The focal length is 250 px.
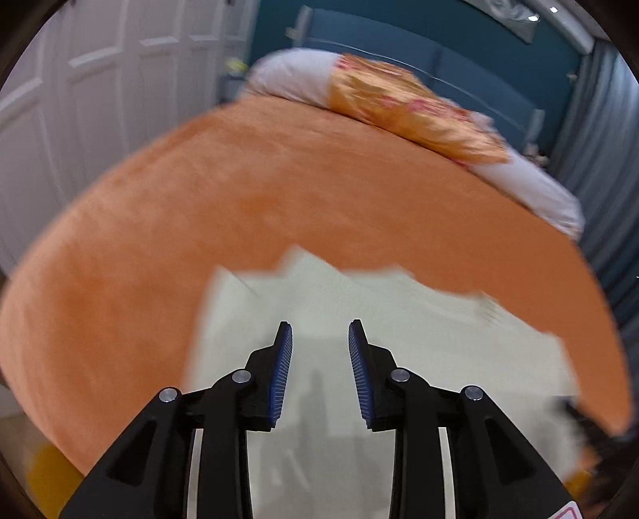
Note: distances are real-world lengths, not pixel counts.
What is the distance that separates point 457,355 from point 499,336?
95 millimetres

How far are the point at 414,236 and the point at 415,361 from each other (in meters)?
0.214

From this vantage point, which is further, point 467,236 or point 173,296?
point 467,236

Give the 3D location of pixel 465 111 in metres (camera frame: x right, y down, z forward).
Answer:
(0.822, -0.898, 1.027)

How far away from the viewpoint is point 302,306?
231mm

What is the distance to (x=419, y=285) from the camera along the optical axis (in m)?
0.287

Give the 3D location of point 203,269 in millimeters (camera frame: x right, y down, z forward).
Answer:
(-124, 2, 239)

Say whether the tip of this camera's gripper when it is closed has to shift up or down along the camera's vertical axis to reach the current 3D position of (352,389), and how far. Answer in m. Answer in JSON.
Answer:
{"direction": "down", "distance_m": 0.066}

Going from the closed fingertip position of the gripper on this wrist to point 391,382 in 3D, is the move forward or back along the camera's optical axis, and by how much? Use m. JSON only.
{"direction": "back", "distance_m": 0.056}

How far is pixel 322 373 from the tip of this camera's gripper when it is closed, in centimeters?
8.1

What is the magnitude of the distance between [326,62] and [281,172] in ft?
2.142

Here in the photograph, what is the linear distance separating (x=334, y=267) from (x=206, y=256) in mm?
146

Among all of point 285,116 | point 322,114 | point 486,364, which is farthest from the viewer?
point 322,114

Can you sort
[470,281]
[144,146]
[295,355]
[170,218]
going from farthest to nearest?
1. [144,146]
2. [470,281]
3. [170,218]
4. [295,355]

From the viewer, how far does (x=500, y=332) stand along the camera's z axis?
265 mm

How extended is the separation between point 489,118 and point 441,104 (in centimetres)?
68.9

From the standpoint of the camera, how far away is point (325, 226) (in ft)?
1.090

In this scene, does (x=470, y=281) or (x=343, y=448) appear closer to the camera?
(x=343, y=448)

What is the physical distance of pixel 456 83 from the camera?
111.5 centimetres

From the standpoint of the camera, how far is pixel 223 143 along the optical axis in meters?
0.438

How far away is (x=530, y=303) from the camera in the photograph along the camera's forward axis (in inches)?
13.45

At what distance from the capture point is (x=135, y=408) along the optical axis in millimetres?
132

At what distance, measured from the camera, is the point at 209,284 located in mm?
230

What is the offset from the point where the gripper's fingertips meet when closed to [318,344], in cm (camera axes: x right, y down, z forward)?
(-0.3, 3.2, 7.9)

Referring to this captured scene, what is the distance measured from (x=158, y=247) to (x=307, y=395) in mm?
225

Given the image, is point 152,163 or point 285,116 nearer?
point 152,163

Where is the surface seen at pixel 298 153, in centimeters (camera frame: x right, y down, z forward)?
(-4.8, -23.4, 46.8)
